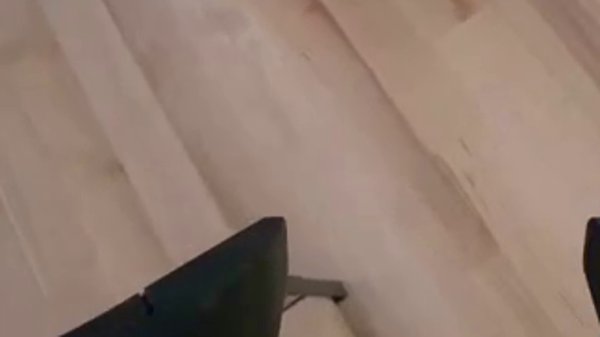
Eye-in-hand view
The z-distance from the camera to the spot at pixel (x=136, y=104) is 45.7 centimetres.
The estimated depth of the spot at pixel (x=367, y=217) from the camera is 38.7 centimetres.
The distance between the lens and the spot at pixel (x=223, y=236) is 41.5 centimetres.
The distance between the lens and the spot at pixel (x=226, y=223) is 41.6 centimetres.
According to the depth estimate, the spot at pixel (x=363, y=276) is 38.0 centimetres from the camera.
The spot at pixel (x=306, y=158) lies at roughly 40.8 centimetres from the camera.
